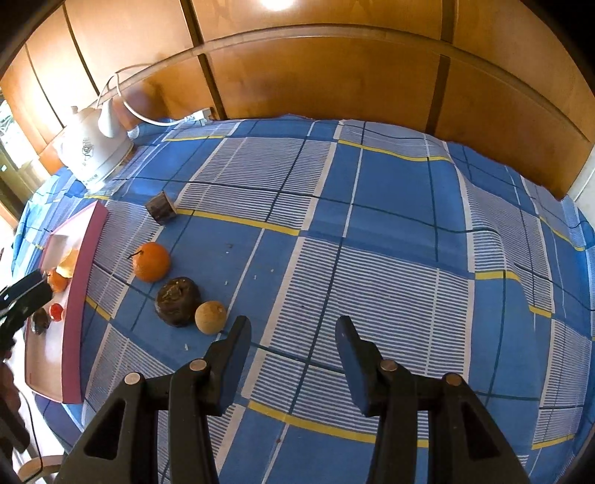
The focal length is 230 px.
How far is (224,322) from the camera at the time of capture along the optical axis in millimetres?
175

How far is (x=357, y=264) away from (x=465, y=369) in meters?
0.138

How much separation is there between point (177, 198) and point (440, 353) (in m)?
0.337

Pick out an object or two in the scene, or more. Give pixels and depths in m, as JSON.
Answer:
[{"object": "checked cloth", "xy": [372, 231], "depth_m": 0.208}]

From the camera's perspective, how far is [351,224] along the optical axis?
0.705 ft

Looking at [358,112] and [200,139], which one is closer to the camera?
[358,112]

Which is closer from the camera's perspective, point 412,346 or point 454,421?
point 454,421

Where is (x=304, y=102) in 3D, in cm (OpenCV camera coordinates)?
(2.0, -26.6, 32.1)

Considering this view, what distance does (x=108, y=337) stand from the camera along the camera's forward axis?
0.593 ft

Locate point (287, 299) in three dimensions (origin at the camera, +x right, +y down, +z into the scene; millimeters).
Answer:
(-4, 33, 188)

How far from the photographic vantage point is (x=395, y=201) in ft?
0.728

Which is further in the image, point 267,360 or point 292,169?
point 292,169

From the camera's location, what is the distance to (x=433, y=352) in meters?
0.149

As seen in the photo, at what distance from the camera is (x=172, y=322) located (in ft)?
0.561

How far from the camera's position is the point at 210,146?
316 millimetres

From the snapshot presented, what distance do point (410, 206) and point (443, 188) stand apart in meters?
0.057

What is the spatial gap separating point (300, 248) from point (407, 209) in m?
0.122

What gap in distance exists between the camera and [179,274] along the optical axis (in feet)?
0.695
